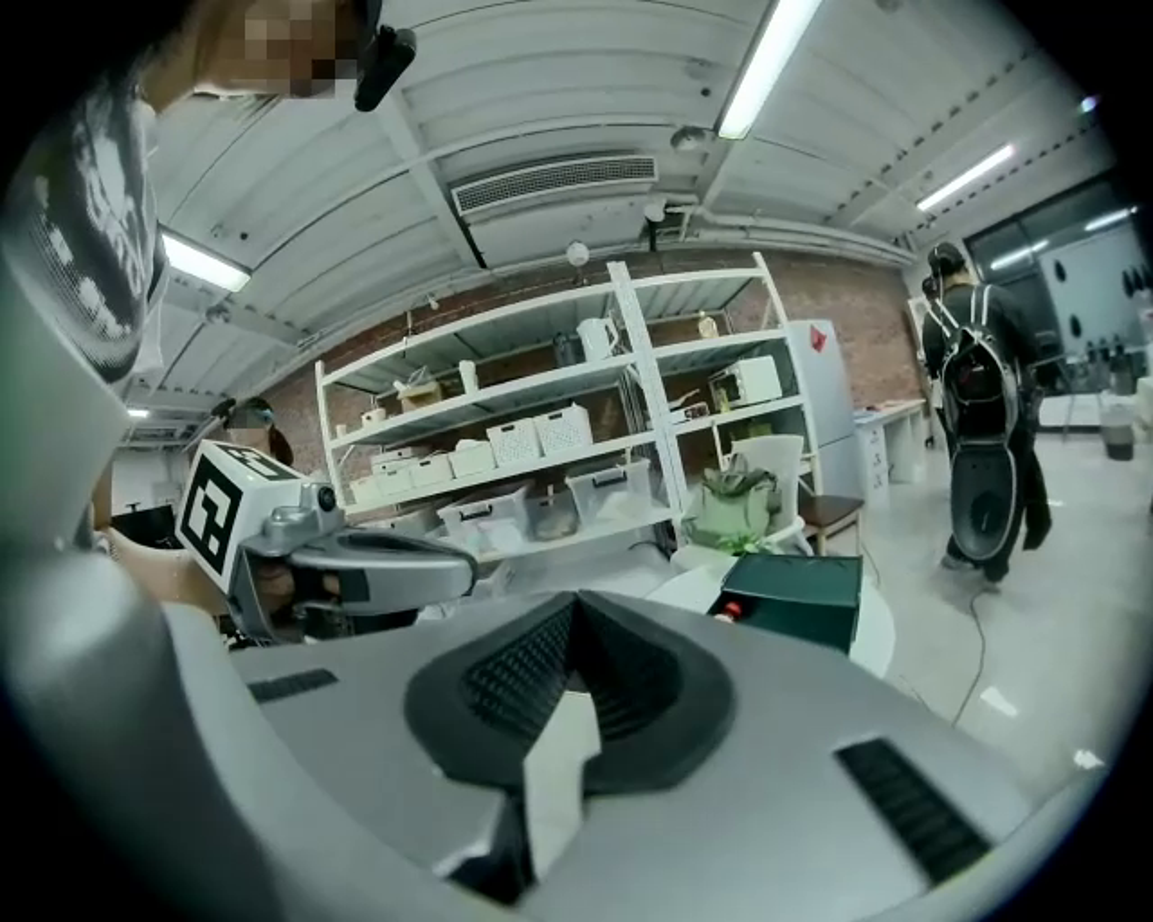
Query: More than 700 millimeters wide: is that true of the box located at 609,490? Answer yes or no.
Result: no
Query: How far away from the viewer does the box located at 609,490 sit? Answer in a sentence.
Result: From the viewpoint of this photo, the box located at 609,490 is 131.6 centimeters away.
